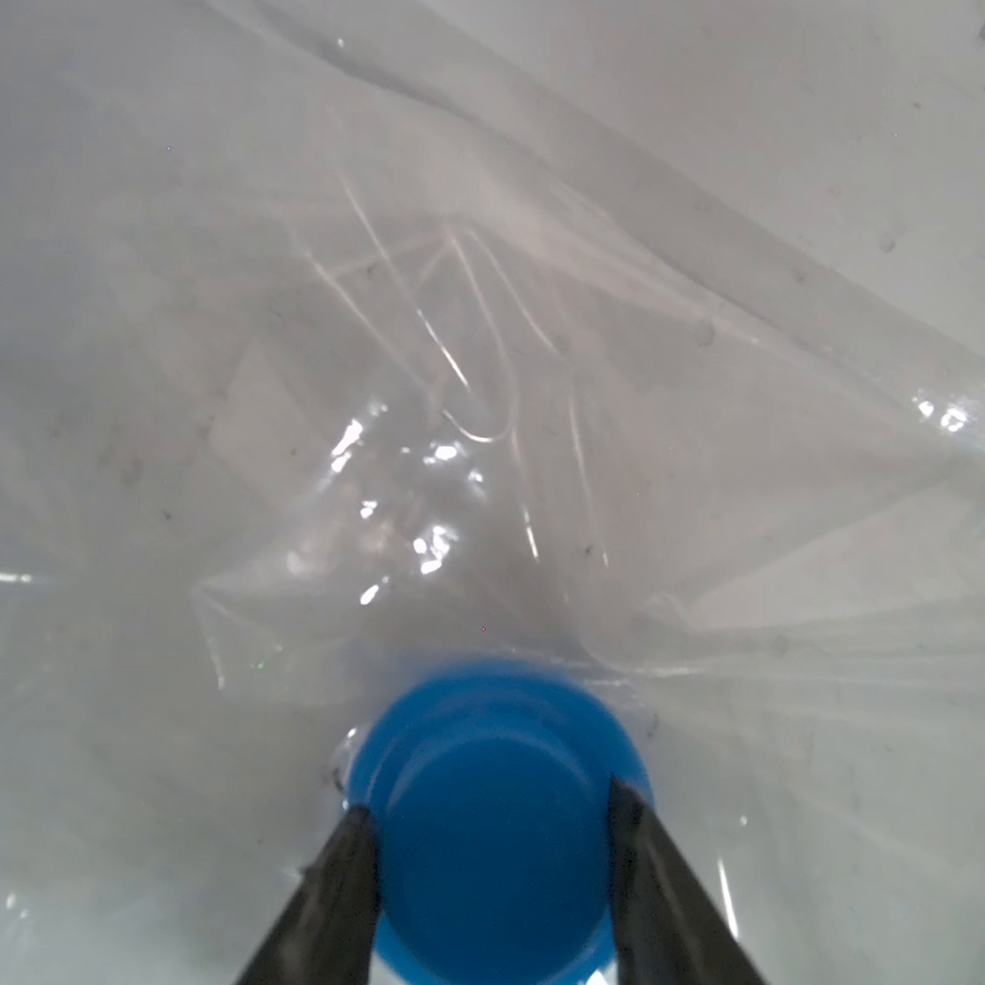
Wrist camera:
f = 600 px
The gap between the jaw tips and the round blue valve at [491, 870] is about 0.009 meters.
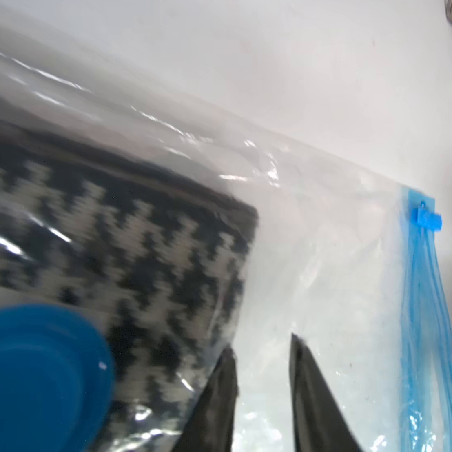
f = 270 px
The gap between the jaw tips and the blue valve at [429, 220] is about 0.209 meters.
